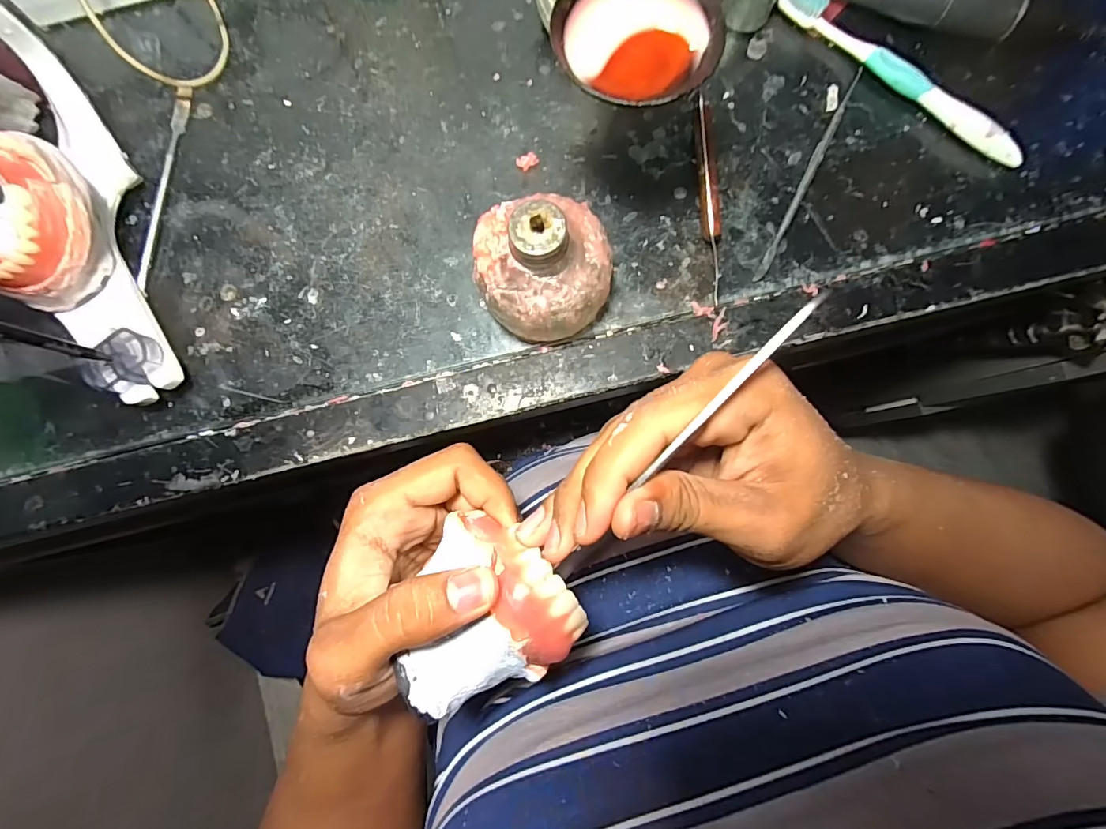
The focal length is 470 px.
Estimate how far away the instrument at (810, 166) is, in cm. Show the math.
Edge pixels: (862, 66), (758, 281)
True size ≈ 15.0 cm
Size in pixels = √((862 − 758)² + (281 − 66)²) = 239 px
Depth = focal length × true size / size in pixels = 470 × 15.0 / 239 = 29.5 cm
